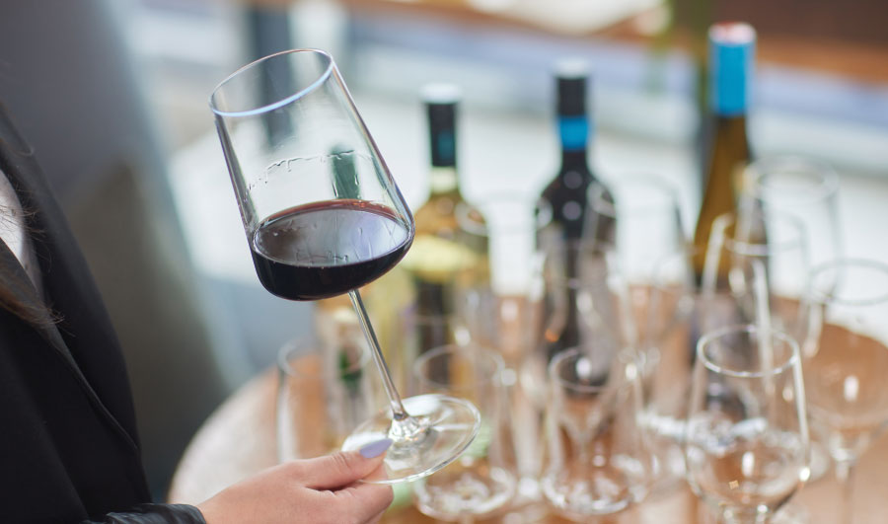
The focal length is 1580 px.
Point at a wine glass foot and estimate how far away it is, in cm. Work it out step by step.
Position in the image: (420, 436)
Opposite edges: (343, 450), (480, 416)
Size in the image = sqrt((480 - 343)^2 + (450 - 416)^2) = 141 px
True size ≈ 8.7 cm
Depth = focal length * true size / size in the image = 1580 * 8.7 / 141 = 97.5 cm
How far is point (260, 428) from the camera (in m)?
1.28
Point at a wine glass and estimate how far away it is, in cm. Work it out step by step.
Position in the image: (329, 224)
Opposite edges: (258, 61), (432, 470)
Size in the image = sqrt((432 - 258)^2 + (470 - 61)^2) = 444 px
True size ≈ 24.8 cm
Depth = focal length * true size / size in the image = 1580 * 24.8 / 444 = 88.3 cm
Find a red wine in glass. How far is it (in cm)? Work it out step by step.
Position in the image: (327, 248)
Opposite edges: (254, 262), (409, 232)
Size in the image = sqrt((409 - 254)^2 + (262 - 232)^2) = 158 px
True size ≈ 8.9 cm
Depth = focal length * true size / size in the image = 1580 * 8.9 / 158 = 89.0 cm
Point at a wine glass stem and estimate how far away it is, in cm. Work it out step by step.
Position in the image: (379, 358)
Opposite edges: (352, 289), (402, 420)
Size in the image = sqrt((402 - 352)^2 + (420 - 289)^2) = 140 px
True size ≈ 8.5 cm
Depth = focal length * true size / size in the image = 1580 * 8.5 / 140 = 95.9 cm
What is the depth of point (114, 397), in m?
1.00
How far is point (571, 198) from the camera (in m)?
1.29
